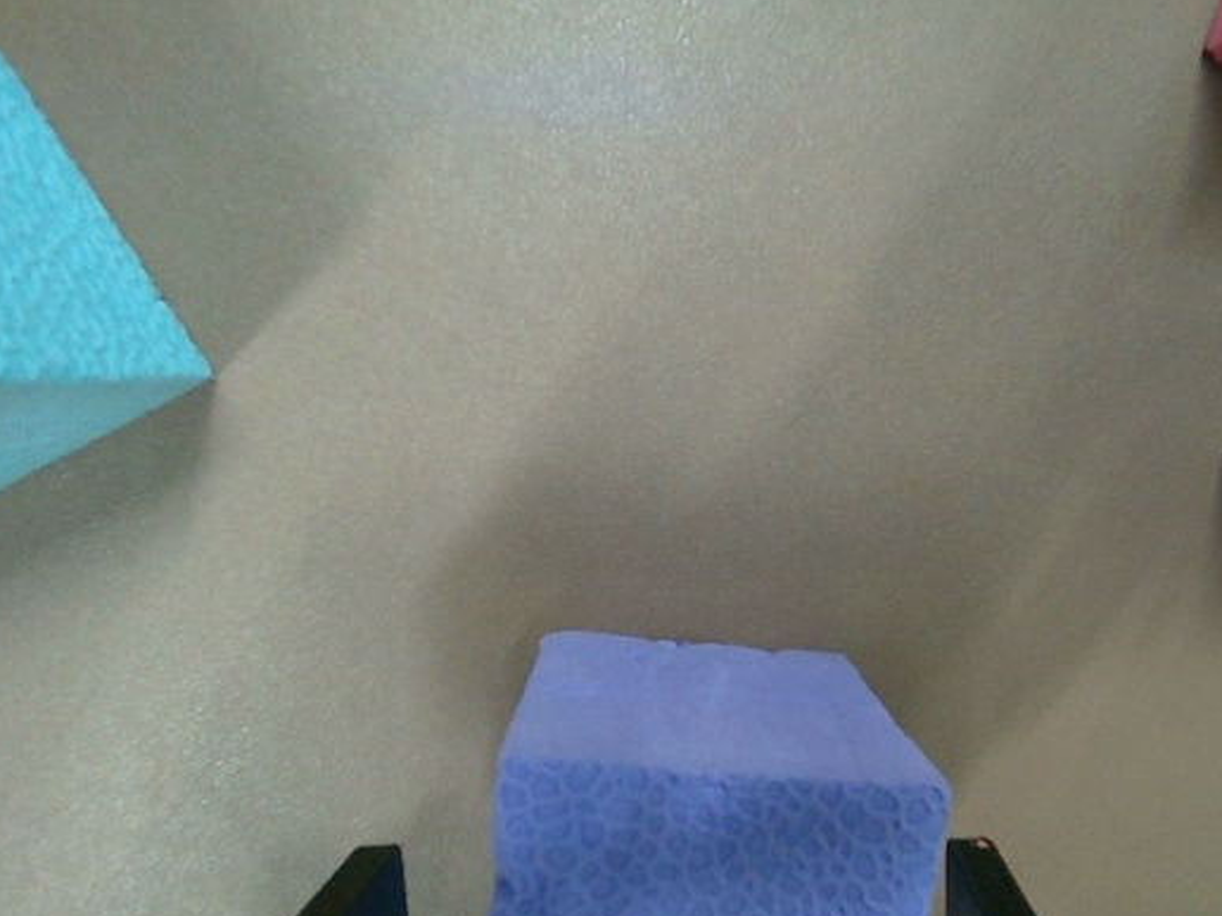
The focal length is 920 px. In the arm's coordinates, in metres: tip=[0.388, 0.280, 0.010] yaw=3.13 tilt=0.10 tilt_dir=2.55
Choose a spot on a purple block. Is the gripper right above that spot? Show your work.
Purple block: pixel (715, 893)
Going straight down, the gripper lands at: (678, 850)
Error right in the picture: about 0.004 m
Error up in the picture: about 0.020 m (measured parallel to the ground, though from here the point appears below the landing spot)
Picture right, in the arm's axes = (cos(yaw), sin(yaw)) = (cos(3.13), sin(3.13)) = (-1.000, 0.012)
Picture up, in the arm's axes = (-sin(yaw), cos(yaw)) = (-0.012, -1.000)
Move = error right * picture right + error up * picture up = 0.004 * (-1.000, 0.012) + 0.020 * (-0.012, -1.000) = (-0.004, -0.020) m
Target = tip + move = (0.388, 0.280) + (-0.004, -0.020) = (0.384, 0.260) m
Length of the move = sqrt((-0.004)^2 + (-0.020)^2) = 0.02040 m
Lined up (within 0.02 m)? 0.02040 >= 0.02, so no
